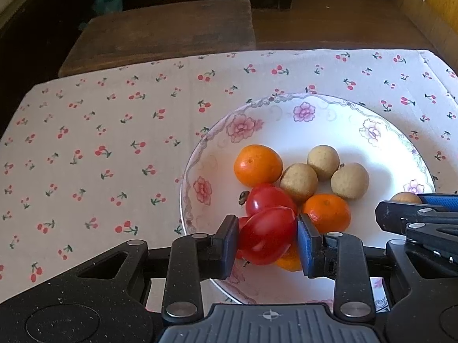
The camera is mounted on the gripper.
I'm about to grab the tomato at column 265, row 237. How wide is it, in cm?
3.5 cm
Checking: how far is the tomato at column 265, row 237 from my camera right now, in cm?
14.2 cm
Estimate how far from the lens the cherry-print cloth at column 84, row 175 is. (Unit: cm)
23.5 cm
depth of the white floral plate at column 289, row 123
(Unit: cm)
25.9 cm
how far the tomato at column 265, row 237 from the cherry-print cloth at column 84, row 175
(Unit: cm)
19.5 cm
